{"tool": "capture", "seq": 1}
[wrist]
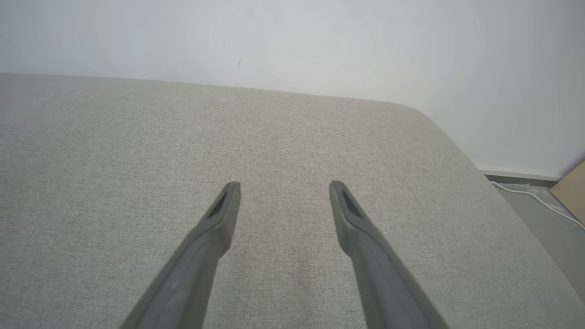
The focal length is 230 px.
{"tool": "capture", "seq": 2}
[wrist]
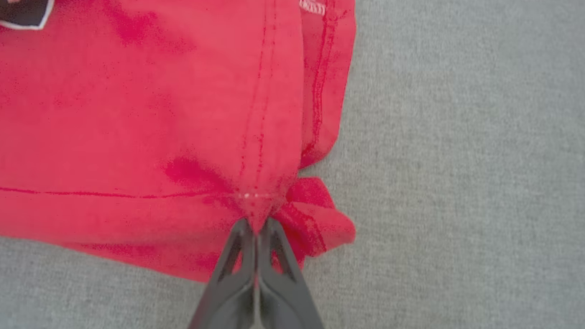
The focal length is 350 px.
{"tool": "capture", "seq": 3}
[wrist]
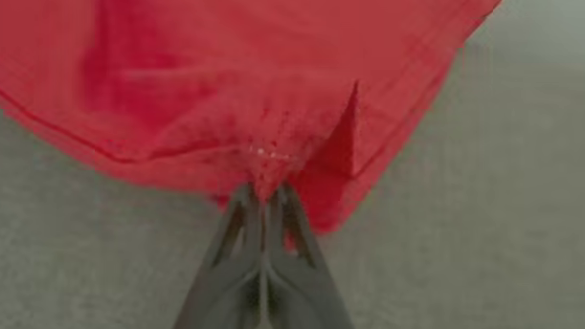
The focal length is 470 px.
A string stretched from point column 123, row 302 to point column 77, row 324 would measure 0.6 in.
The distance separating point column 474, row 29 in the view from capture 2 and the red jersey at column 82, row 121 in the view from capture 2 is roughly 8.8 in.
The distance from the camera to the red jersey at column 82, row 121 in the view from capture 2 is 6.1 in.
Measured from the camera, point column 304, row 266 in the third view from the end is 7.6 in away.
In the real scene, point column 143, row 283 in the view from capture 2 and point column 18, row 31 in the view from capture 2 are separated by 5.5 in, point to point.
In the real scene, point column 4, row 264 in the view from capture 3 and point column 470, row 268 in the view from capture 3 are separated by 6.6 in, point to point.
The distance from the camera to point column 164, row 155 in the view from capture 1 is 9.9 in.
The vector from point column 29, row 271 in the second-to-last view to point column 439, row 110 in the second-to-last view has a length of 8.3 in.
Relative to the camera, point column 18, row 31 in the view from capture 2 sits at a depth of 6.5 in.
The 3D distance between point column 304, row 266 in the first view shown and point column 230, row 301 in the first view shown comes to 2.6 in.
